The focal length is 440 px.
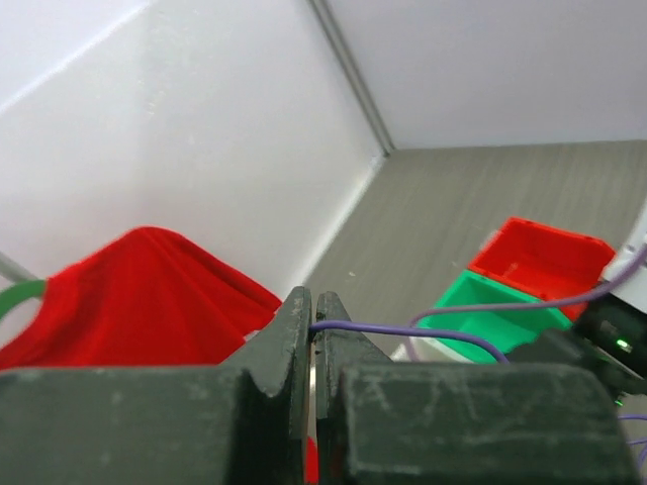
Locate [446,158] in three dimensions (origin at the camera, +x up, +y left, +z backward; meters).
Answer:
(0.194, -0.282, -1.008)

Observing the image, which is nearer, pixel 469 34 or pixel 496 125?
pixel 469 34

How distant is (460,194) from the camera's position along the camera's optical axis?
90.3 centimetres

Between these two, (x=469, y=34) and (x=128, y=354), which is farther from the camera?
(x=469, y=34)

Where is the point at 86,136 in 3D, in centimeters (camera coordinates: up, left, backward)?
(15.5, 34.7, -63.3)

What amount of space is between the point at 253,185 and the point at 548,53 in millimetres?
588

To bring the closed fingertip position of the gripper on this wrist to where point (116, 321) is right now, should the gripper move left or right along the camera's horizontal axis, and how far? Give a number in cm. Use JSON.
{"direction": "left", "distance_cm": 25.6}

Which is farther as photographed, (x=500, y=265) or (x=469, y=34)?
(x=469, y=34)

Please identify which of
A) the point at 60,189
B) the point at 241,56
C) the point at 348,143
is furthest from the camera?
the point at 348,143

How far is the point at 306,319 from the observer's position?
11.2 centimetres

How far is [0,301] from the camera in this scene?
1.470ft

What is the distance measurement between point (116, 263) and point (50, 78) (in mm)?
280

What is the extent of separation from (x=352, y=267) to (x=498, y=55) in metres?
0.495

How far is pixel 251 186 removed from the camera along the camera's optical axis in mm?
857

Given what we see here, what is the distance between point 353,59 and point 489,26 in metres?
0.315

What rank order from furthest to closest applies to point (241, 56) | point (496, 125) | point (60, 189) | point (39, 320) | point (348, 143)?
point (348, 143), point (496, 125), point (241, 56), point (60, 189), point (39, 320)

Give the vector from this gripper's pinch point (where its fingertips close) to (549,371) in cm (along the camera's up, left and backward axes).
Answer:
(0.8, -2.2, 11.4)

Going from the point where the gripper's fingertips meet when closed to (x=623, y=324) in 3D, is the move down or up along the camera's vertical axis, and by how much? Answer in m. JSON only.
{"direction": "down", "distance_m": 0.049}

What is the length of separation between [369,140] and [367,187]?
13.0 cm

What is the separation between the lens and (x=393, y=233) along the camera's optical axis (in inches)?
36.27

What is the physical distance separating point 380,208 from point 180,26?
0.539 meters

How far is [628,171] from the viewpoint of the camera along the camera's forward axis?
2.453 feet

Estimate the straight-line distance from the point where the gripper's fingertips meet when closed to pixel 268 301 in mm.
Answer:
602

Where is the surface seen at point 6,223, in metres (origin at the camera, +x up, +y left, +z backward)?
(0.025, 0.421, -0.570)

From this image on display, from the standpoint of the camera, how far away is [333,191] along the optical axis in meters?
1.033

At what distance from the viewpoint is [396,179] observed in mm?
1045

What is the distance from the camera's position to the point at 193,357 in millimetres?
634
